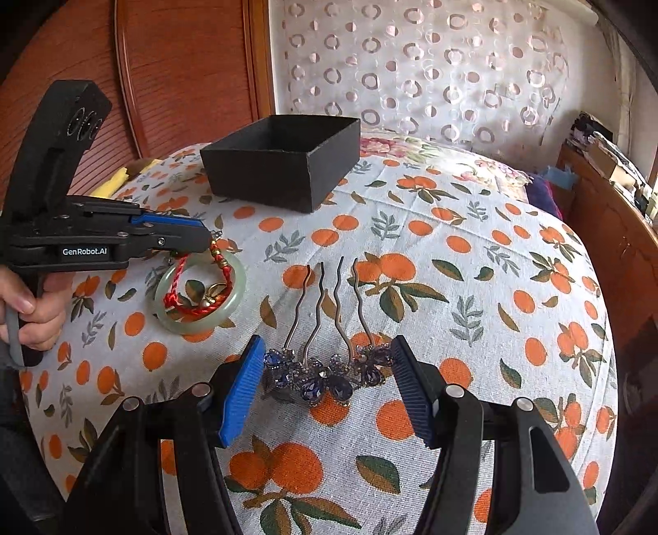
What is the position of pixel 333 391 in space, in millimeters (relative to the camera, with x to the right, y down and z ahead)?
(3, 54, 111)

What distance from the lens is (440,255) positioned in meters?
0.18

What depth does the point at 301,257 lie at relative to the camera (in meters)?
0.18

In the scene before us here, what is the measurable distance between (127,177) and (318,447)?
0.72 m

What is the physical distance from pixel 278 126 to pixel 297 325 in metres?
0.27

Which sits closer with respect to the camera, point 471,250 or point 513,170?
point 471,250

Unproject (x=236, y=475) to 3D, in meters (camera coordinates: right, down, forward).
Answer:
(-0.044, 0.094, 0.087)

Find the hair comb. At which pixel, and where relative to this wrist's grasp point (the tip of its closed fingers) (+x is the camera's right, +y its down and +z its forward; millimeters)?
(329, 371), offset (0, 6, -18)

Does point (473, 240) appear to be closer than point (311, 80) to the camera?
Yes

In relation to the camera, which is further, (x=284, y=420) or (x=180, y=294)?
(x=180, y=294)

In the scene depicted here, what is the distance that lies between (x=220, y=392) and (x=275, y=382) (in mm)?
47

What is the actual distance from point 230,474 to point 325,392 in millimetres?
65

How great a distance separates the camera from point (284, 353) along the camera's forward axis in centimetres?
13.1

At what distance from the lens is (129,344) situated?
0.13 metres

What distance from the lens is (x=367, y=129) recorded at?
1.22m

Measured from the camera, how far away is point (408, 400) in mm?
85

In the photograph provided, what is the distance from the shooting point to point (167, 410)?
0.06 meters

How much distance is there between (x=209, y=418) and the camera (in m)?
0.06
